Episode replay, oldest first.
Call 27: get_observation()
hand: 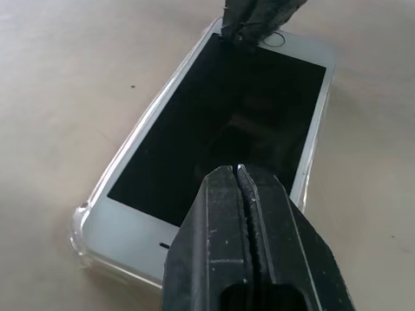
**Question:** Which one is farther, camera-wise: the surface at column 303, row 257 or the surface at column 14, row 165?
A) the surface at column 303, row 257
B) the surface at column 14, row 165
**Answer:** B

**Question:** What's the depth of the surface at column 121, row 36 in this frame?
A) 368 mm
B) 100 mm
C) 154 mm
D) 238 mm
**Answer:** C

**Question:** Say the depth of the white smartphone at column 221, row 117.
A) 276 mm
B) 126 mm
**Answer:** B

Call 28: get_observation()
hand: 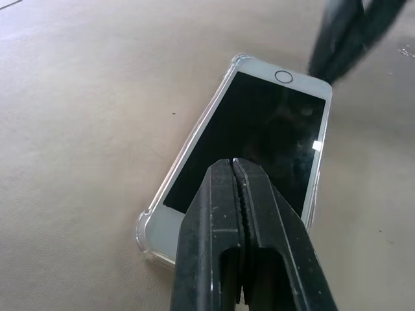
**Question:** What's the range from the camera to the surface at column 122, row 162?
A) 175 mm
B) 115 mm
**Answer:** B

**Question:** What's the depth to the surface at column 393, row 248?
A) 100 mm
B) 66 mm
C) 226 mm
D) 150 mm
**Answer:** A

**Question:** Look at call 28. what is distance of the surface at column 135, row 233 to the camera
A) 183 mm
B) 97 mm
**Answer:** B

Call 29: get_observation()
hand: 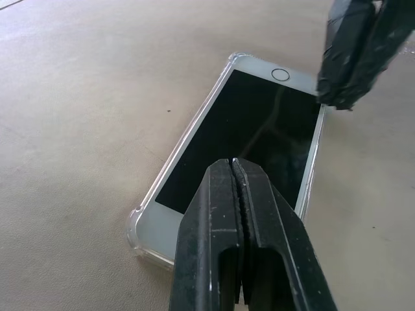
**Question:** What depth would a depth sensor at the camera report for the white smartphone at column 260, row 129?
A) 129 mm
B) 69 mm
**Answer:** A

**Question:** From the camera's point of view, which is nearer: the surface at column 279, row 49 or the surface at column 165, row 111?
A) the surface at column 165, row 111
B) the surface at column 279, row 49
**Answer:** A

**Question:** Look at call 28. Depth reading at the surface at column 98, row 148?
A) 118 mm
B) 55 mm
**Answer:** A

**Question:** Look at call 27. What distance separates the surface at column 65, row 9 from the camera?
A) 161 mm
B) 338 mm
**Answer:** A

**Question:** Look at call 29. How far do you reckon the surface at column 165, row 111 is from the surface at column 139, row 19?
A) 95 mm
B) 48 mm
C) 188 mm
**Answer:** A

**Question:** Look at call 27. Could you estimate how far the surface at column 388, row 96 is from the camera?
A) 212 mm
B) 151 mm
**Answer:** B

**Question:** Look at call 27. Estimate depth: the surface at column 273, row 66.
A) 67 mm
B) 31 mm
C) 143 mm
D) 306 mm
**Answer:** C

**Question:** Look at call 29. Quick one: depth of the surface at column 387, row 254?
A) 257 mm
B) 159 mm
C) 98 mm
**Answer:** C

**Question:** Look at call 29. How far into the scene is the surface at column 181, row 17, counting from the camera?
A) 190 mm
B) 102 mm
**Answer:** A

